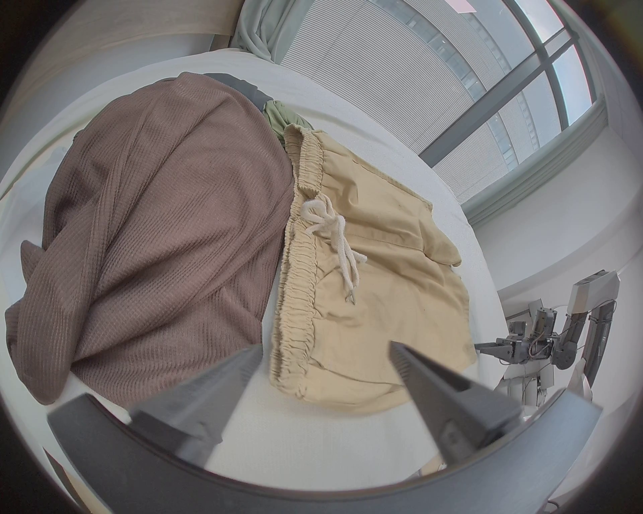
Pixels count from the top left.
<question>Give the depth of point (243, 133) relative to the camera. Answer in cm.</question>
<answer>16.6 cm</answer>
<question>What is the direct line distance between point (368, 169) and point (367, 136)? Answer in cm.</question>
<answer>35.9 cm</answer>
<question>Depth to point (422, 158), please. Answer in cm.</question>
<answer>120.3 cm</answer>
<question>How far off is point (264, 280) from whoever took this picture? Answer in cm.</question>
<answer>14.5 cm</answer>
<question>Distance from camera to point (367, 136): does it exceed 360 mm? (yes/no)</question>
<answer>yes</answer>
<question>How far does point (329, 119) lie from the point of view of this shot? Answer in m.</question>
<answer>0.418 m</answer>
